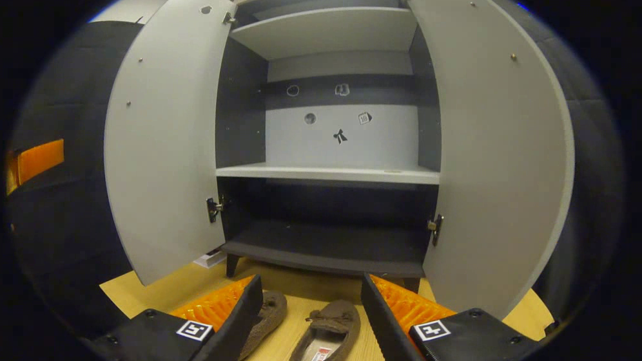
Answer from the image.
Say the depth of the point at (255, 144). Roughly 61.6 cm from the viewpoint.
What's the distance to the point at (295, 103) from the camera position? About 64.5 cm from the camera.
Looking at this photo, what's the depth of the point at (315, 72)? 61.3 cm from the camera.
